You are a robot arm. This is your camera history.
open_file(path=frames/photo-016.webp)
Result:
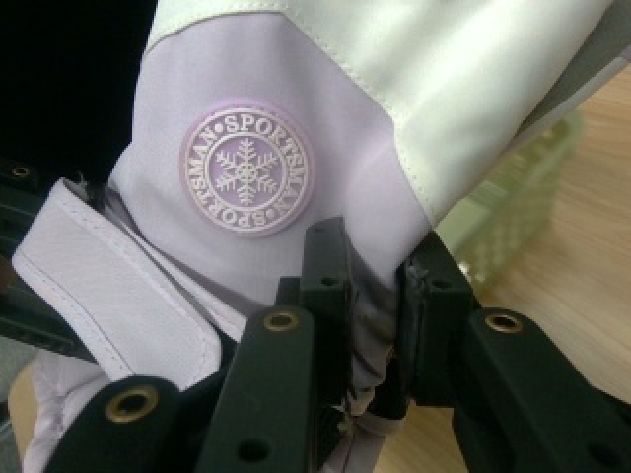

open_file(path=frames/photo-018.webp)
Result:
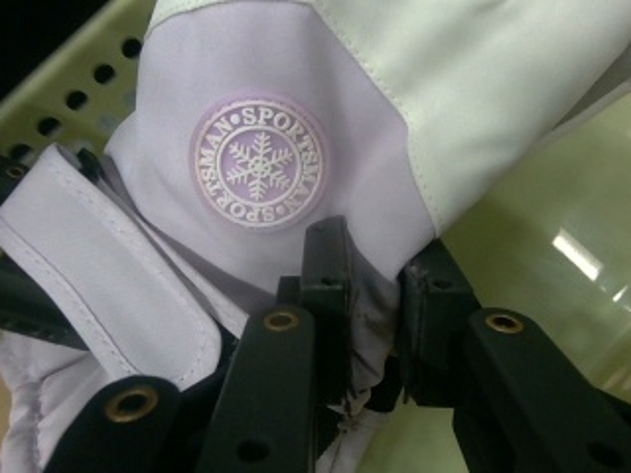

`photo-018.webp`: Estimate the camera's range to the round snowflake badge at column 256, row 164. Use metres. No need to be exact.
0.09 metres
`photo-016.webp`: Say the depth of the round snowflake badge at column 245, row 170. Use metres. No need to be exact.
0.09 metres
